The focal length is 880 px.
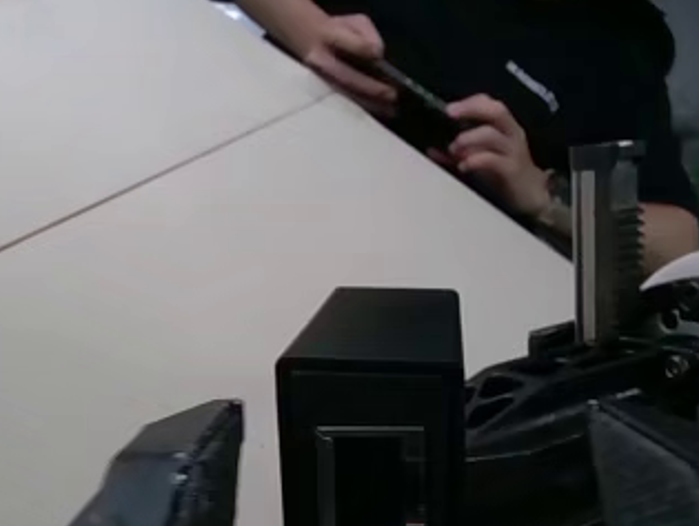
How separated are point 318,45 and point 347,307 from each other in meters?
0.80

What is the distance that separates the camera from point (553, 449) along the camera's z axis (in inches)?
4.92

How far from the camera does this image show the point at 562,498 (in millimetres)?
127

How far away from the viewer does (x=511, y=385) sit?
143 mm

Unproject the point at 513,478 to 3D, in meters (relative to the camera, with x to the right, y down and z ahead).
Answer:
(0.024, 0.031, 0.125)

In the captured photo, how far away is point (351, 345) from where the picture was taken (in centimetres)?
11.3

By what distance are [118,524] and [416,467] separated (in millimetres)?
43

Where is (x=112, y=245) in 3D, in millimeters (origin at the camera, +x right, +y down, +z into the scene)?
(-98, -7, 366)

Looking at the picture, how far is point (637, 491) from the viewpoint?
0.09m

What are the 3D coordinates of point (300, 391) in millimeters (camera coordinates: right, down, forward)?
(-6, 16, 105)

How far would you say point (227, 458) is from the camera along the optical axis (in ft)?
0.33

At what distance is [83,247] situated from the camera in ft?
1.16

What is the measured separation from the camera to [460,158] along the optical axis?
86.9 centimetres

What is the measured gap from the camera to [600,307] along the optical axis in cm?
15.7

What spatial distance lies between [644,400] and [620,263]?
2.5cm

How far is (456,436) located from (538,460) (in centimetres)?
2.7
